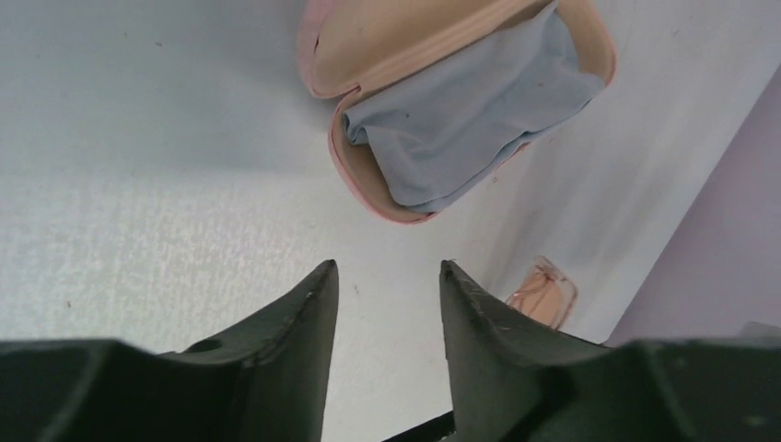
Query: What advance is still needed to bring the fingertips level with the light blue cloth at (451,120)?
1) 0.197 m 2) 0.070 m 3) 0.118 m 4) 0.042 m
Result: 2)
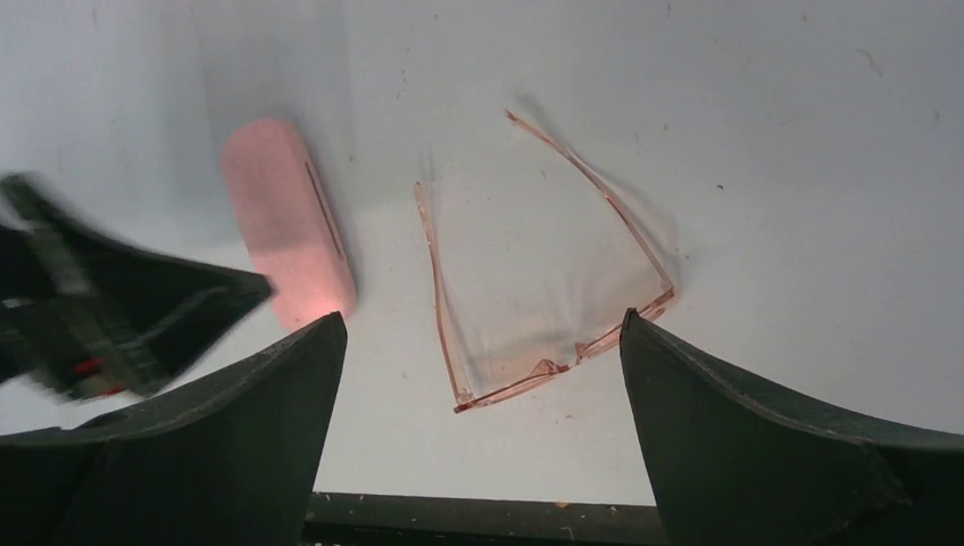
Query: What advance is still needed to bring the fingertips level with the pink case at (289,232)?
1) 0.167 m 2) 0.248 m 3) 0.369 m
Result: 1)
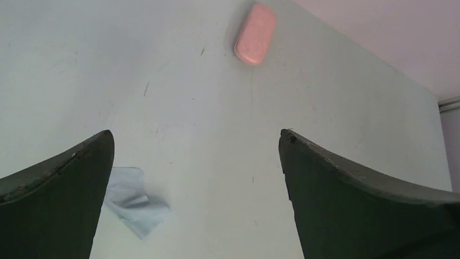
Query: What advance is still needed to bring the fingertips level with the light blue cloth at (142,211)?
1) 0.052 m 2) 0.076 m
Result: 1)
